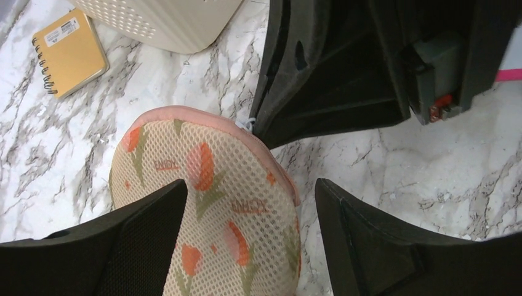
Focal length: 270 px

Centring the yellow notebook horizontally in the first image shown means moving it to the right.
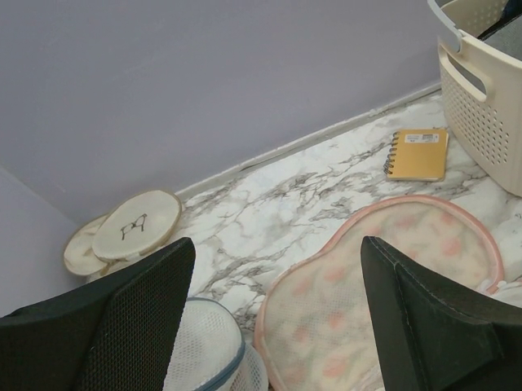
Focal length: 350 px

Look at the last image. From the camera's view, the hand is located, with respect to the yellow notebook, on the left.
